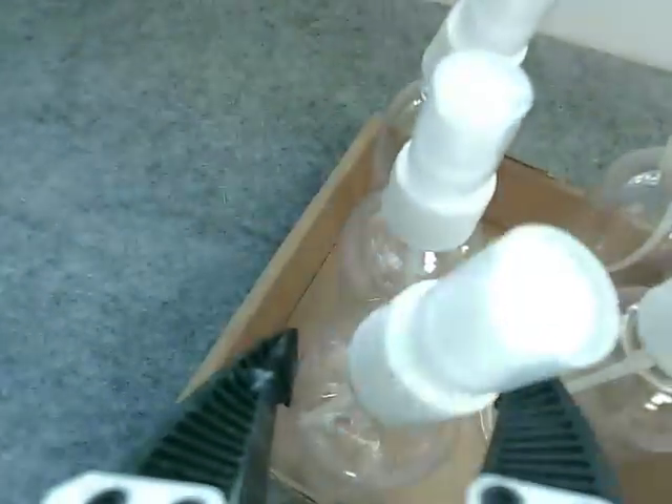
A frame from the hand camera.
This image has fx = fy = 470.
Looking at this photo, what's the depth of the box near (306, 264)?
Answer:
about 0.200 m
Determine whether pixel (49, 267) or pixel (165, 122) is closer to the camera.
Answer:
pixel (49, 267)
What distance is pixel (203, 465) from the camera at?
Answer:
about 0.077 m
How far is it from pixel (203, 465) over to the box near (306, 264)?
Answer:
about 0.126 m
